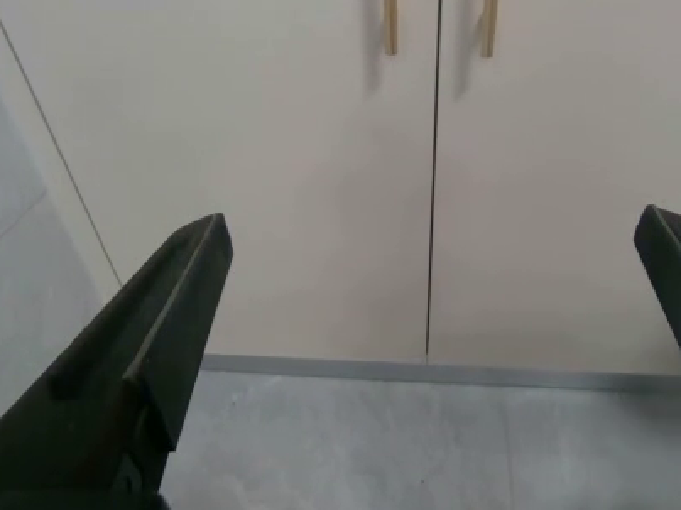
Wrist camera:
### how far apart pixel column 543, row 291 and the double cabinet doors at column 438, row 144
about 0.238 m

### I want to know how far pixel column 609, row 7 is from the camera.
about 0.428 m

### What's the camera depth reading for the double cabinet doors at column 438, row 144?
about 0.538 m

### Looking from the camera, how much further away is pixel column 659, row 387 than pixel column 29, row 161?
about 0.161 m

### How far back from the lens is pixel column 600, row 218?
about 0.561 m

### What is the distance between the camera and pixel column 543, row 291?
about 0.642 m

